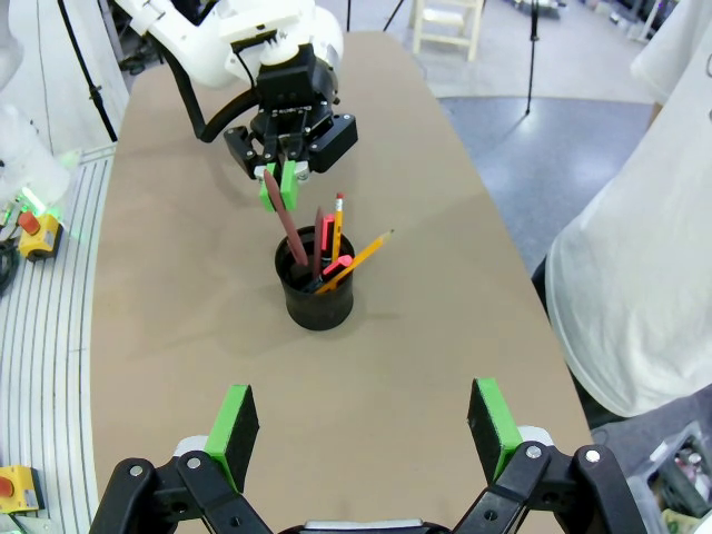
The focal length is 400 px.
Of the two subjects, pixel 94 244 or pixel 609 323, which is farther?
pixel 94 244

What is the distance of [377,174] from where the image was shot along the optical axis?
1.974ft

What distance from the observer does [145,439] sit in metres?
0.402

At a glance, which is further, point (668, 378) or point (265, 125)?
point (668, 378)

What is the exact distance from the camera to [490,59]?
246.1 centimetres

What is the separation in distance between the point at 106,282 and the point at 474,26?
2703 mm

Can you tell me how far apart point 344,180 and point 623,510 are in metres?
0.569

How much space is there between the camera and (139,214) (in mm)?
557

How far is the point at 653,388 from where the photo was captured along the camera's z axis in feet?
1.585

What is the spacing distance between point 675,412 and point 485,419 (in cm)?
186.9

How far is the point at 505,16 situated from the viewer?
2.906m

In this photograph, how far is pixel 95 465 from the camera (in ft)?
1.243

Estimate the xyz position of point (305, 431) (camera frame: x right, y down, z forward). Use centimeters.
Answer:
(-5.4, 16.8, 42.1)

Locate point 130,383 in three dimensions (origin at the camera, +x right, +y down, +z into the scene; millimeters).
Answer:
(-276, 129, 434)

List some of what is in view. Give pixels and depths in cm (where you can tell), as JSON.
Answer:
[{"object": "black mesh pen holder", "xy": [315, 298]}, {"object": "yellow pencil", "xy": [365, 256]}, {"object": "pink pen", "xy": [327, 239], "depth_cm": 42.8}, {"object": "dark red pen", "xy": [292, 227]}]

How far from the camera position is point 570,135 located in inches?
83.01

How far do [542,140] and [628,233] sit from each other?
189.7 centimetres

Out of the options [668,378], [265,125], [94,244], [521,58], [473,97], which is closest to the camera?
[265,125]
